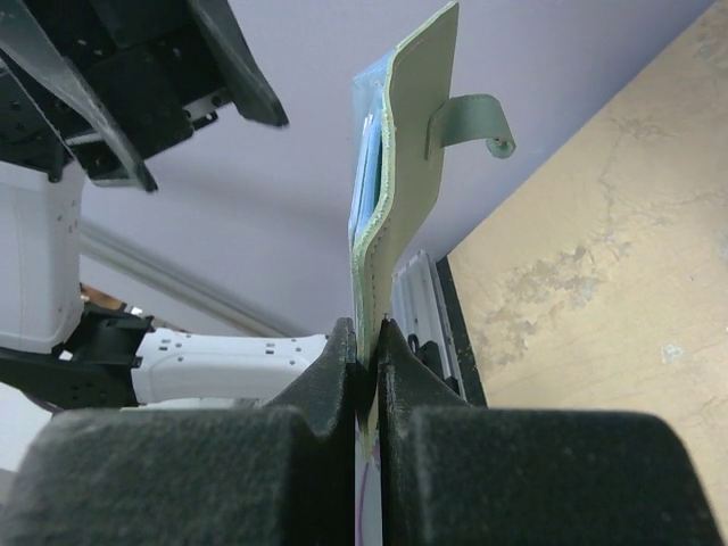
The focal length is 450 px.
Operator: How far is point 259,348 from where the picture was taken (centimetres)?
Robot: 45.5 centimetres.
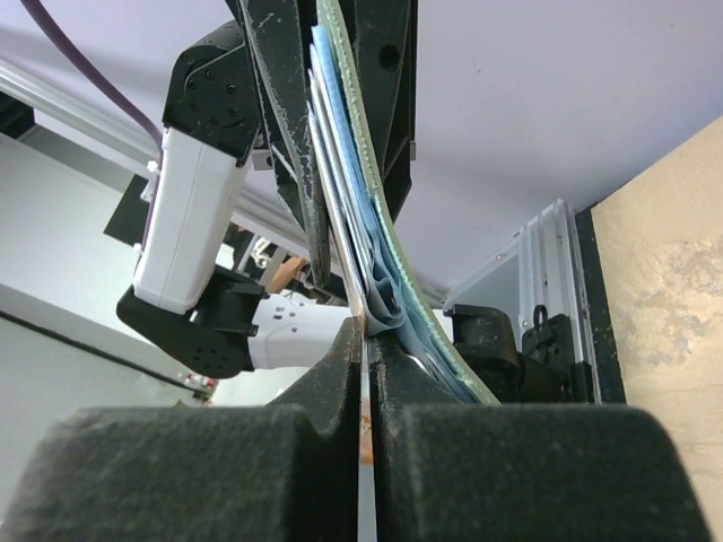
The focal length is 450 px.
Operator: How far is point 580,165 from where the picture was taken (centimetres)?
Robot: 59.1 centimetres.
